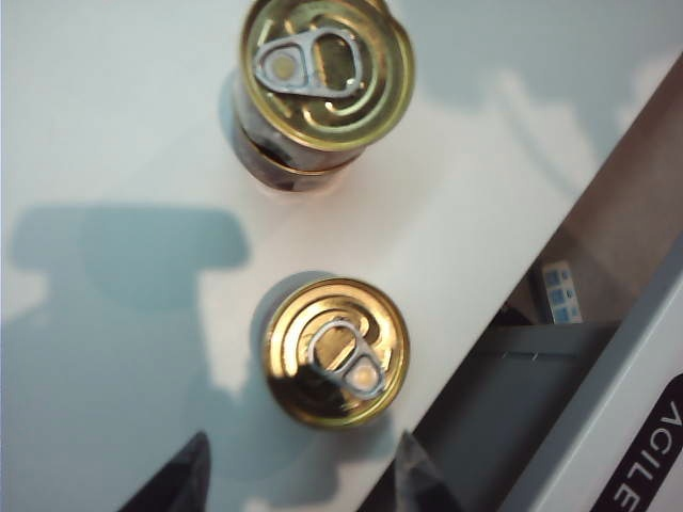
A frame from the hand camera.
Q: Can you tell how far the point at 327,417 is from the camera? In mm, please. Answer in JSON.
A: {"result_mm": 172}
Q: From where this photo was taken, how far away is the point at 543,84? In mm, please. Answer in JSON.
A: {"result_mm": 249}
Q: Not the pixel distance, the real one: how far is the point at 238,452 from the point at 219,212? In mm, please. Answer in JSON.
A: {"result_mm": 98}
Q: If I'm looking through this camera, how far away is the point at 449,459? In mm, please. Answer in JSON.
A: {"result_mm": 539}
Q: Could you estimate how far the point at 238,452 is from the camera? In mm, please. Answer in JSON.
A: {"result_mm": 196}
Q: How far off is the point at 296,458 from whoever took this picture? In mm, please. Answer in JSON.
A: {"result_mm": 202}
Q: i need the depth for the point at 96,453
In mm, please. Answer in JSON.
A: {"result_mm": 183}
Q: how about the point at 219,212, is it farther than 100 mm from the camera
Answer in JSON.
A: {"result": true}
